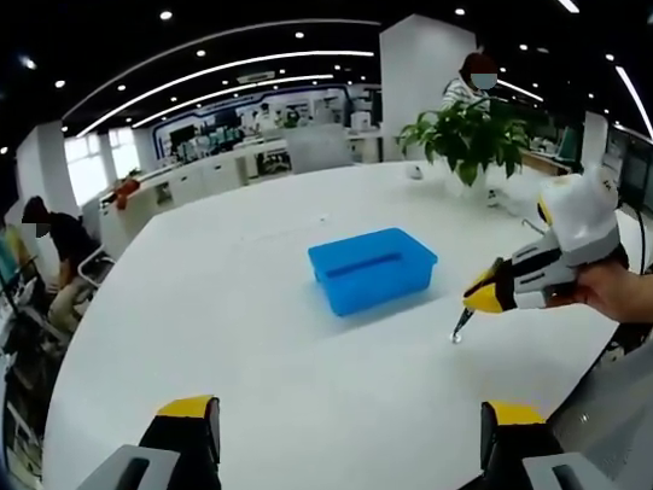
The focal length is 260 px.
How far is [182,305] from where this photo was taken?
1.314 feet

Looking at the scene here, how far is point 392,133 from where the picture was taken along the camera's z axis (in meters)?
3.168

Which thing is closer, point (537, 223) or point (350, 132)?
point (537, 223)

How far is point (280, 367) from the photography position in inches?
10.88

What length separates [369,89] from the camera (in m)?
4.765

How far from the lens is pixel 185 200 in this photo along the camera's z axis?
2439mm

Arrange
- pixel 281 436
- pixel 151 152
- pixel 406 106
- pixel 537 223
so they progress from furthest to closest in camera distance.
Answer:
pixel 151 152 → pixel 406 106 → pixel 537 223 → pixel 281 436

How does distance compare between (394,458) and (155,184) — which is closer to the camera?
(394,458)

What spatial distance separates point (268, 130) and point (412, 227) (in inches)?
192.77

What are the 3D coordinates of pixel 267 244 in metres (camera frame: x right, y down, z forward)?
(-0.131, -0.003, 0.557)

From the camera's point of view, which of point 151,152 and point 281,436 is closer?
point 281,436

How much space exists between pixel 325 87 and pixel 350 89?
53.7cm

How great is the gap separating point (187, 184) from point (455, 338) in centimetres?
277.6

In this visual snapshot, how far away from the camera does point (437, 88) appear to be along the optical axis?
2385mm

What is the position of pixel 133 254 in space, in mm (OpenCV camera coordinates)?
(-631, 5, 656)

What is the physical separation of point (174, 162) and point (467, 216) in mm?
5775

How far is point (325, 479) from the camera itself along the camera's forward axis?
155mm

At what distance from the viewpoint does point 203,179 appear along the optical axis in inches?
94.55

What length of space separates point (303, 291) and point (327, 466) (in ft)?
0.871

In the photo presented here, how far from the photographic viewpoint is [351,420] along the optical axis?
207 mm

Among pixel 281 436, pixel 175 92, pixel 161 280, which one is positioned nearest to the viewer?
pixel 281 436

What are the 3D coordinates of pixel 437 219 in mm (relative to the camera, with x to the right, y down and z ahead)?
(269, -69, 583)

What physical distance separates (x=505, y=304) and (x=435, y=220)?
40.4cm
